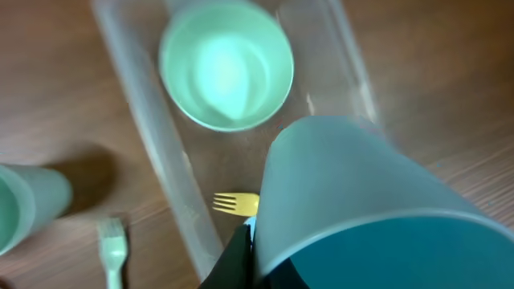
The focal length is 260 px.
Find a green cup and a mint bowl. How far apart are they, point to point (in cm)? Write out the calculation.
Green cup: at (28, 210), depth ≈ 19.7 cm
Mint bowl: at (225, 64), depth ≈ 28.4 cm
Gap in the image plane ≈ 19.7 cm
Depth gap = 28.4 - 19.7 = 8.7 cm
Straight-line distance = sqrt(gap in the image plane^2 + depth gap^2) = sqrt(19.7^2 + 8.7^2) = 21.5 cm
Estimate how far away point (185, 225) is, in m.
0.292
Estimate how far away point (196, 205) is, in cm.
29.4
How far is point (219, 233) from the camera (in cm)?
29.7
